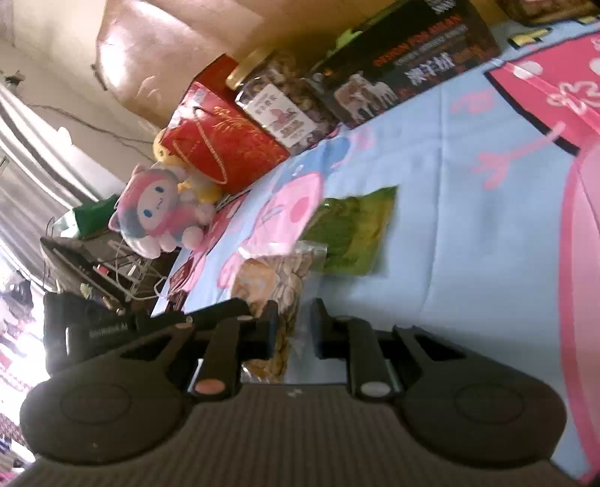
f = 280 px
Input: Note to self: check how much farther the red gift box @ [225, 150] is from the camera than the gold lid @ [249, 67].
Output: About 141 millimeters.
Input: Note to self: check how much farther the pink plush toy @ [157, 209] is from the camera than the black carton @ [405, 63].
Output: About 291 millimeters.
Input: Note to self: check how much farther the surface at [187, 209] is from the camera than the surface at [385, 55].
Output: About 341 millimeters.
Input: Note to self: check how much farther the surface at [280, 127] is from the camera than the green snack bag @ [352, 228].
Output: About 184 millimeters.
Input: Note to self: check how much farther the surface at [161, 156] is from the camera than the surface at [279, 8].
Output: About 224 millimeters.
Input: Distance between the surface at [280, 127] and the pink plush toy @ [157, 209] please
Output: About 297 millimeters.
